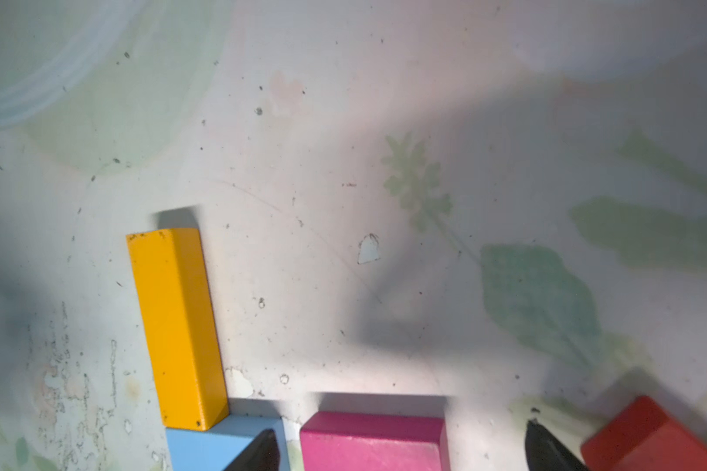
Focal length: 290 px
Camera distance of the magenta block @ column 374, row 456?
4.5 inches

By how much, and which way, is the magenta block @ column 374, row 456 off to the side of the gripper?
left 0.3 inches

How much do I need to move up or down, in my own frame, to center the gripper on the magenta block @ column 374, row 456?
down 1.0 inches

